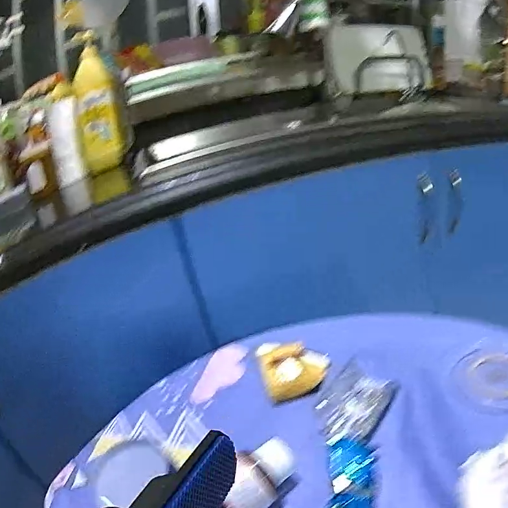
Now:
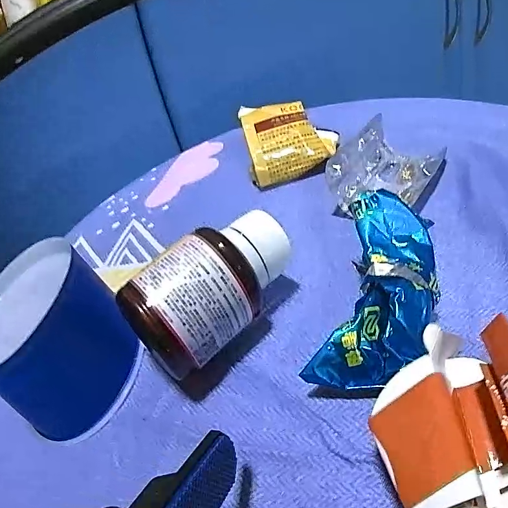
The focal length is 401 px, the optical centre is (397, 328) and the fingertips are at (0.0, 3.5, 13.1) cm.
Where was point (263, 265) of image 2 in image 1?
[278, 474]
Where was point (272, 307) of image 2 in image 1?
[284, 492]
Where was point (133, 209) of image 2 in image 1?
[184, 398]
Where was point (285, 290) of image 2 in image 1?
[292, 483]
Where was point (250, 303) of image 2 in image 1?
[272, 494]
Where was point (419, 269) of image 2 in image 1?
[361, 488]
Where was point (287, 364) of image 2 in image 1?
out of view
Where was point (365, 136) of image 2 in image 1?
[343, 374]
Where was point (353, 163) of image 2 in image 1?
[334, 396]
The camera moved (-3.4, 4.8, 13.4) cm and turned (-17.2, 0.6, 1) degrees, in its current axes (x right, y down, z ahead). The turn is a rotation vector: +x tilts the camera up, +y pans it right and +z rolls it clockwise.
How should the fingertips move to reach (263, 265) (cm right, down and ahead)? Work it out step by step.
Same point in image 1: (278, 474)
Lens distortion: too large to triangulate
Estimated depth ≈ 14.7 cm
Right of the camera ≈ -5.1 cm
Down from the camera ≈ -2.4 cm
Offset = (right, down, depth) − fingertips = (-5.1, -2.4, 14.7) − (0.0, 3.5, 13.1) = (-5.1, -5.9, 1.6) cm
Is that point where the fingertips would close? no
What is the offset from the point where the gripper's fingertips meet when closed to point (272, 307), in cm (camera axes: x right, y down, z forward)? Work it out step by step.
Same point in image 1: (284, 492)
Lens distortion: too large to triangulate
Estimated depth ≈ 16.6 cm
Right of the camera ≈ -5.4 cm
Down from the camera ≈ -0.9 cm
Offset = (right, down, depth) − fingertips = (-5.4, -0.9, 16.6) − (0.0, 3.5, 13.1) = (-5.4, -4.4, 3.5) cm
Is that point where the fingertips would close? no
